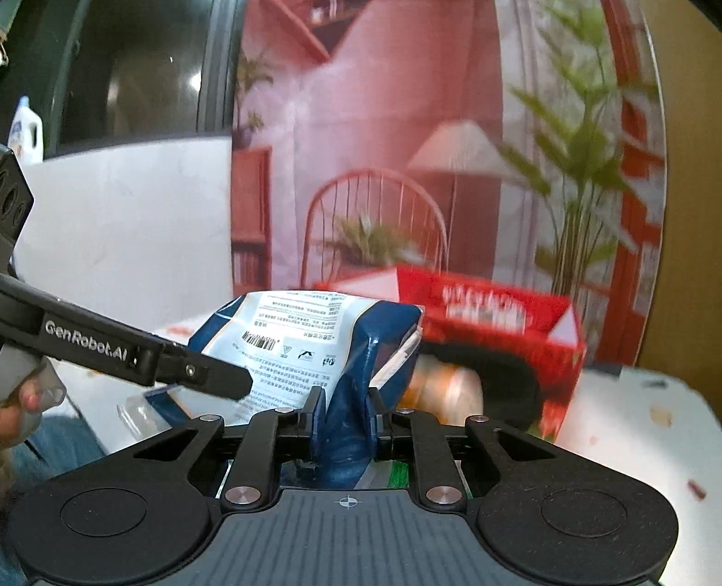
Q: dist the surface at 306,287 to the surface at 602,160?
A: 84.2 centimeters
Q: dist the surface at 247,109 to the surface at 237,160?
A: 17.9 centimeters
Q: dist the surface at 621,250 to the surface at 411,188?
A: 50.3 centimeters
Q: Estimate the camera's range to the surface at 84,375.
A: 36.1 centimeters
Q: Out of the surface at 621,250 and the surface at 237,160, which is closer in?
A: the surface at 621,250
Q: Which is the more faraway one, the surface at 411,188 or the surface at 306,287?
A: the surface at 306,287
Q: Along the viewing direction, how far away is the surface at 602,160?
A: 54.6 centimeters
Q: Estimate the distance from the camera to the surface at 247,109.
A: 95.8 centimeters
